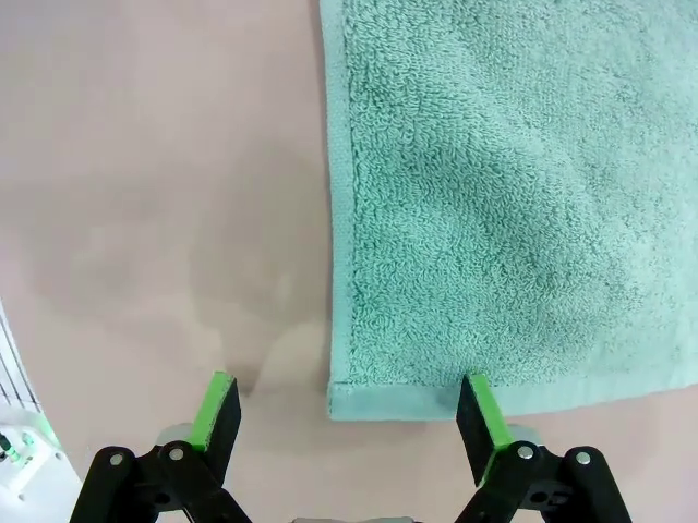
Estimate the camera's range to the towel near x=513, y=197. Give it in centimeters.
12.0 cm
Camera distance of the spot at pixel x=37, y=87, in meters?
0.102 m
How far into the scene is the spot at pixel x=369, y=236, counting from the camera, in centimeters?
12.4 cm
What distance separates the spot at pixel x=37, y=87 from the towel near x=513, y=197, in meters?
0.177 m
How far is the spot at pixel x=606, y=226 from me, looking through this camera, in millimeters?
124 mm
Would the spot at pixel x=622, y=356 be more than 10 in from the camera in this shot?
no
